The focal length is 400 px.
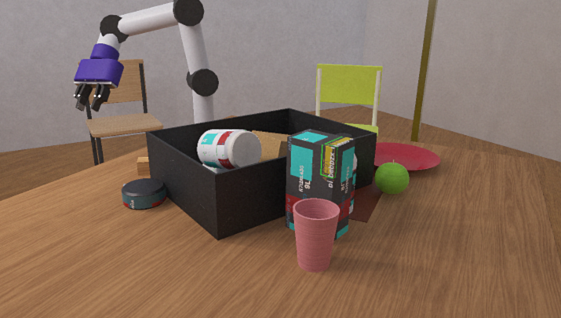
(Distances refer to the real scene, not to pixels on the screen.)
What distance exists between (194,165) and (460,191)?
1.894 feet

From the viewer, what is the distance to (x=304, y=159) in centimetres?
64.7

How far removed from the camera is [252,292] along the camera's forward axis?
548 millimetres

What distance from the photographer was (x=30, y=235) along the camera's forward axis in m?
0.675

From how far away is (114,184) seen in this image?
34.77 inches

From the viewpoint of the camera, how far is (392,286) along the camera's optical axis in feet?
1.853

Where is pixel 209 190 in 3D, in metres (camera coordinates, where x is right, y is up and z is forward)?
(-0.118, -0.052, 0.655)

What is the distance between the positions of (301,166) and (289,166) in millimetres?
25

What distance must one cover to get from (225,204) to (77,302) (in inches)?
9.86

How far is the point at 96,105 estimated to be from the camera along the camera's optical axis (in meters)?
1.042

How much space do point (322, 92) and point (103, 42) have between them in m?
1.757

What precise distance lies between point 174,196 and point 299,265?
0.313 meters

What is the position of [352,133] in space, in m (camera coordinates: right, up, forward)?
(0.165, 0.059, 0.910)

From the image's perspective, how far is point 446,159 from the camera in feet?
3.508

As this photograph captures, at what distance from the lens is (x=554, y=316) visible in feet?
1.695

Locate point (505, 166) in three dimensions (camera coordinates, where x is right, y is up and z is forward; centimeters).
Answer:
(57.8, -1.8, 102.5)

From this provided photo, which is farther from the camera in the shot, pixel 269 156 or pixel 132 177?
pixel 132 177

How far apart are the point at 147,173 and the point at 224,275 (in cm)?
44.0

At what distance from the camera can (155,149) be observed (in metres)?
0.818
